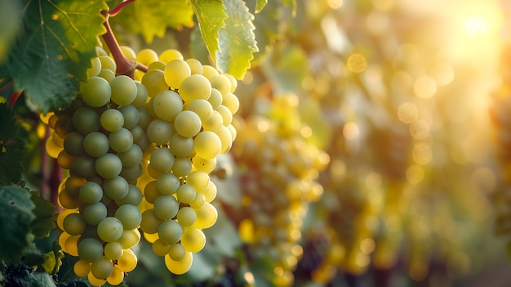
true width of the green grape at (96, 91) ... 1.7cm
depth of the green grape at (96, 91) ... 45.2cm
